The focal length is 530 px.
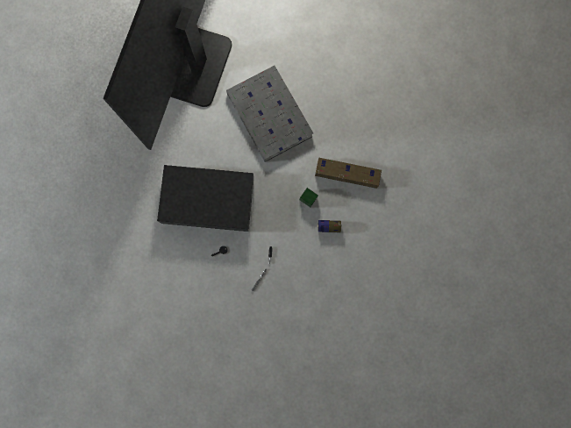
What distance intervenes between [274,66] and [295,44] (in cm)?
10.7

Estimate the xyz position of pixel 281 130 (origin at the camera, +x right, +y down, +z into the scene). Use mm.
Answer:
(-10, -232, 1475)

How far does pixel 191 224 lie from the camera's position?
140.5 cm

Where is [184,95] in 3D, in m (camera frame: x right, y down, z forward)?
(-0.286, -0.337, 1.509)

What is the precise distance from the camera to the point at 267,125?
1.475 meters

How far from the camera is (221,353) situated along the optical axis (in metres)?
1.419

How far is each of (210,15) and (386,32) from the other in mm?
516

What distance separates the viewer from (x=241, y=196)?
1.418 meters

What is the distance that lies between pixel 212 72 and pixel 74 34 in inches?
16.60

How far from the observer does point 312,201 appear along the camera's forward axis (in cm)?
143.9

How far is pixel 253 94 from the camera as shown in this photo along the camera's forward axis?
148.8 centimetres

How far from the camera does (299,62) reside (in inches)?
60.64

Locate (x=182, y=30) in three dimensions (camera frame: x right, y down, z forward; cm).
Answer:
(-24.4, -43.3, 125.5)

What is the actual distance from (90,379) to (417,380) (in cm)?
86.9

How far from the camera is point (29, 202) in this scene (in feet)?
4.811

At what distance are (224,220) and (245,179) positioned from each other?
0.404ft

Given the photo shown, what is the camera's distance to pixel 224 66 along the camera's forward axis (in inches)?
60.02
